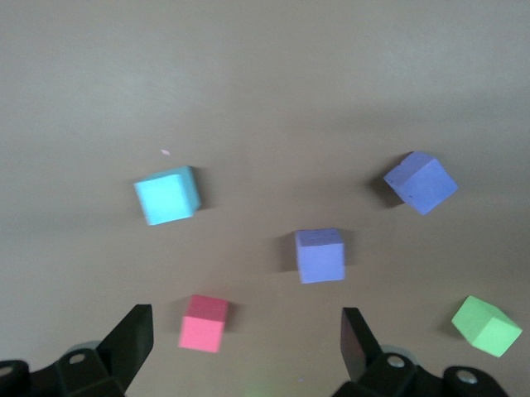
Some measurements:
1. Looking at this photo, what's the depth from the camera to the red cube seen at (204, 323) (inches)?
19.4 in
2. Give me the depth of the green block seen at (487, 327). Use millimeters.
503 mm
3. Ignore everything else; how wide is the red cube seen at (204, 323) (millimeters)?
65 mm
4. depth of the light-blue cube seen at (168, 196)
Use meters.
0.427 m
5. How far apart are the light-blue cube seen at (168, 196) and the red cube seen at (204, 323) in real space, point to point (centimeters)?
20.9 cm
